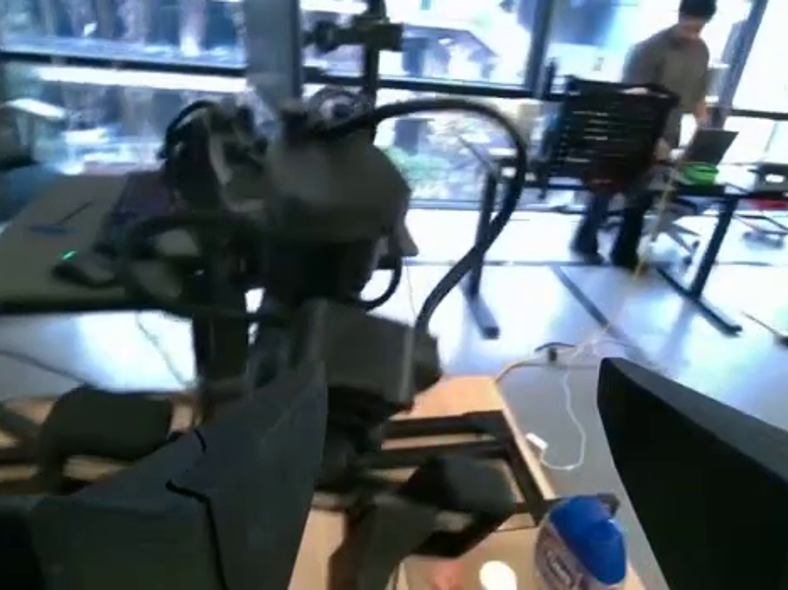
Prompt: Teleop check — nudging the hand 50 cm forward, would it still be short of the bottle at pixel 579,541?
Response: no

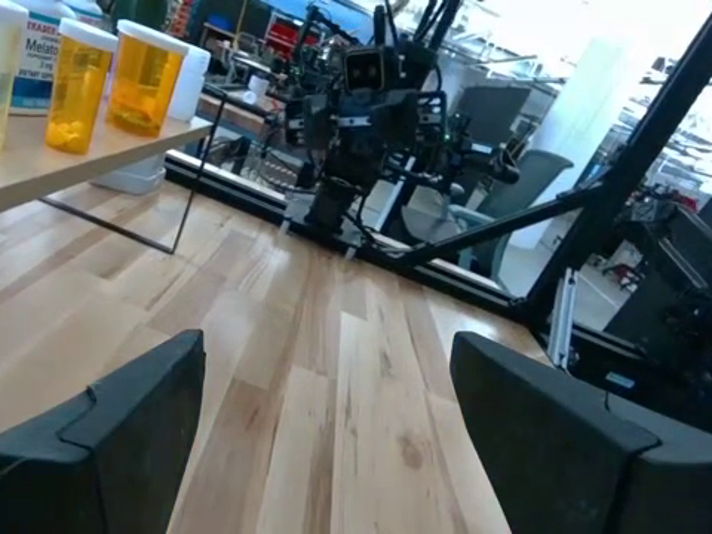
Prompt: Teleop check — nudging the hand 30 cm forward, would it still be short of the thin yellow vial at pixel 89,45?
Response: no

